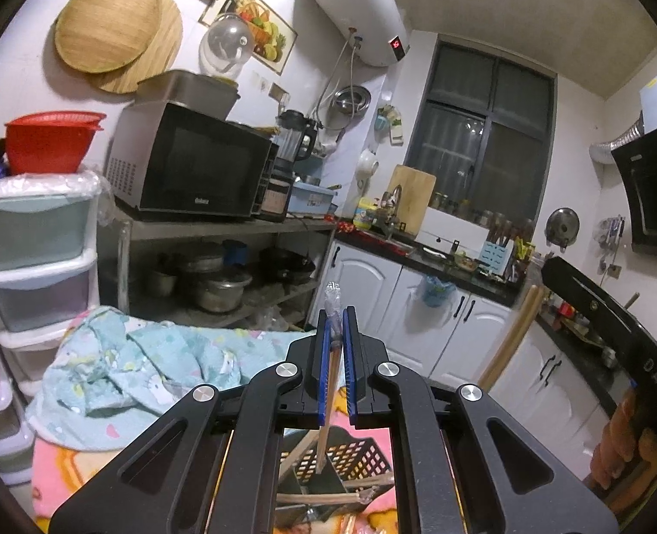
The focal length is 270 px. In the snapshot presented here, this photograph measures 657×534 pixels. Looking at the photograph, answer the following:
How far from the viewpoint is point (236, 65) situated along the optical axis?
2.491ft

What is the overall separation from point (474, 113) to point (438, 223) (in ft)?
3.319

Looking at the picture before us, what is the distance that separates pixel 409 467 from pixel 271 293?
120.5cm

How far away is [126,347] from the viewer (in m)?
0.364

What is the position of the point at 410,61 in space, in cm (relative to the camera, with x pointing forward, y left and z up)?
(162.5, -67.5, 168.7)

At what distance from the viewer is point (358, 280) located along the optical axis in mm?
1497

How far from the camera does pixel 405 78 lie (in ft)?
5.492

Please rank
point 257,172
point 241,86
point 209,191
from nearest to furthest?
point 209,191 < point 257,172 < point 241,86

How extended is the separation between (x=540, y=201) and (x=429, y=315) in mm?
1272

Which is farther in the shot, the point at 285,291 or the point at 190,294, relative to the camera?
the point at 285,291

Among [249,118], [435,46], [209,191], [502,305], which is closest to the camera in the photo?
[209,191]

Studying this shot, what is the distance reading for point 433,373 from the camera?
140.3 centimetres

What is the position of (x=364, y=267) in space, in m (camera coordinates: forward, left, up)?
(1.469, -0.200, -0.002)

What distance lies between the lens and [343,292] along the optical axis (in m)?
1.545

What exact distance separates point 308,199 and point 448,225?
108.6 centimetres

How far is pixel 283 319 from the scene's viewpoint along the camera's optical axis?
4.187 ft

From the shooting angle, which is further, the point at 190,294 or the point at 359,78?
the point at 359,78

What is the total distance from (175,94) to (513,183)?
211.7 cm

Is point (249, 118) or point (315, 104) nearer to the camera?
point (249, 118)

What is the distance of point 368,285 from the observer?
147.7 centimetres

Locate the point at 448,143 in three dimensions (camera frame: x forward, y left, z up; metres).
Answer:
(1.808, -0.962, 0.978)

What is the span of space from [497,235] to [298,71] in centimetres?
168.1

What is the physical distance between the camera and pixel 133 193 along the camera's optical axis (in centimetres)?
47.8
